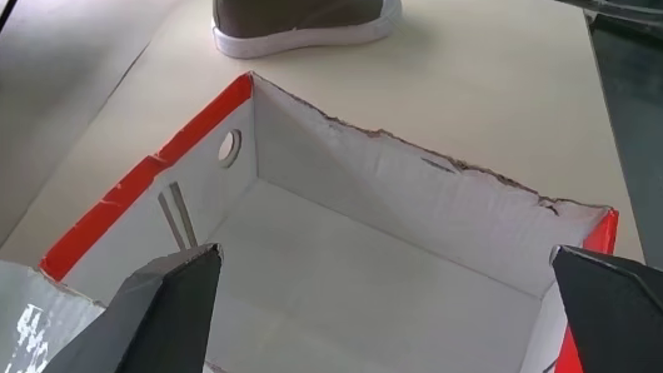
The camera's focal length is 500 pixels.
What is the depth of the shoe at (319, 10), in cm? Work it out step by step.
True size ≈ 15.3 cm
Edge pixels: (214, 15), (401, 7)
Size in pixels = √((401 − 214)² + (15 − 7)²) = 187 px
Depth = focal length × true size / size in pixels = 500 × 15.3 / 187 = 40.9 cm
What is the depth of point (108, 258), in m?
0.20
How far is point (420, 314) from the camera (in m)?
0.26
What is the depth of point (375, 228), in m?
0.29
